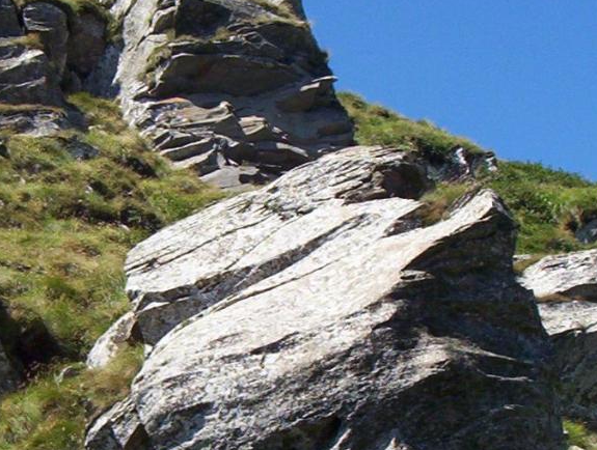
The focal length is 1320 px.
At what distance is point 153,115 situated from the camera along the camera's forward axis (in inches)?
1426

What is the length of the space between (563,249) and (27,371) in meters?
20.8

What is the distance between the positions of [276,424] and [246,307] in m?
2.70

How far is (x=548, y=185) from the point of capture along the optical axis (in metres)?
44.8

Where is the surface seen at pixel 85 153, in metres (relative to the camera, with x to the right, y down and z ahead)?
(-5.15, -1.74, 31.90)

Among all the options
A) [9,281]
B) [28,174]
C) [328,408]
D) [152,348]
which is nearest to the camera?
[328,408]

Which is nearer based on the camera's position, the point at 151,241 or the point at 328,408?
the point at 328,408

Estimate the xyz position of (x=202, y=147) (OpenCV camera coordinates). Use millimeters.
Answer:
(-2507, -2029, 34811)

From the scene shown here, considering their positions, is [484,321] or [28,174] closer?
[484,321]

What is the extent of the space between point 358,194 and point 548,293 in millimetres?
5788

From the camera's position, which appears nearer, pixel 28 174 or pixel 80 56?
pixel 28 174

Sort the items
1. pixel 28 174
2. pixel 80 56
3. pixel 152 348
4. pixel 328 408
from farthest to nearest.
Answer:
1. pixel 80 56
2. pixel 28 174
3. pixel 152 348
4. pixel 328 408

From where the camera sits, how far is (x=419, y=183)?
854 inches

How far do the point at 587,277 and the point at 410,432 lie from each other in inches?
401

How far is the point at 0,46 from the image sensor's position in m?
35.1

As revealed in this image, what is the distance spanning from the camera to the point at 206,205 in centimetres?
3053

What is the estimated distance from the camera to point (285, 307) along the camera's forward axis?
58.3 feet

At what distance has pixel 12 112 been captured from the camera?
32.8m

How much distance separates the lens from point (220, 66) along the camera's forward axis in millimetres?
37482

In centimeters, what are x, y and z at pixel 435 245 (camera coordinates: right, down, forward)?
(173, 26, 1707)

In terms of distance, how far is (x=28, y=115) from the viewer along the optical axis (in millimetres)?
33054

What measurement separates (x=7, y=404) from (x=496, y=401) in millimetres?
7433

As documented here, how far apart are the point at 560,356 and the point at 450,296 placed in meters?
7.40
